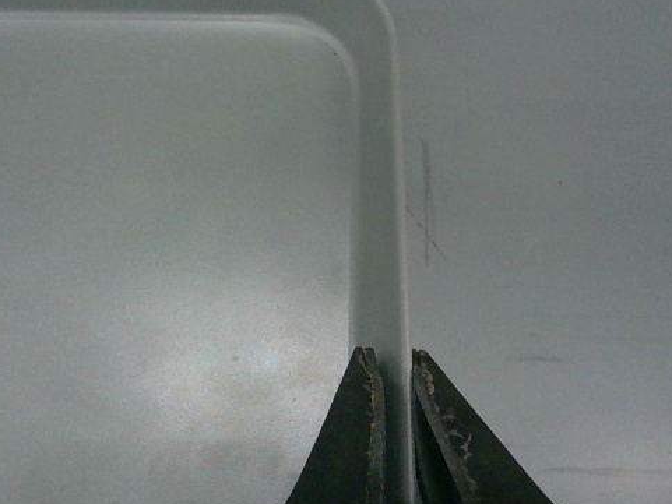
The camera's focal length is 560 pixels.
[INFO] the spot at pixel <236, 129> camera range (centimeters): 13.4
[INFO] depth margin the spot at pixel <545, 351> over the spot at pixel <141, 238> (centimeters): 82.6
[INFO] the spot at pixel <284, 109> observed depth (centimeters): 13.7
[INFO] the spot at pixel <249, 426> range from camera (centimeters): 10.3
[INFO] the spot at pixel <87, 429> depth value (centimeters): 10.2
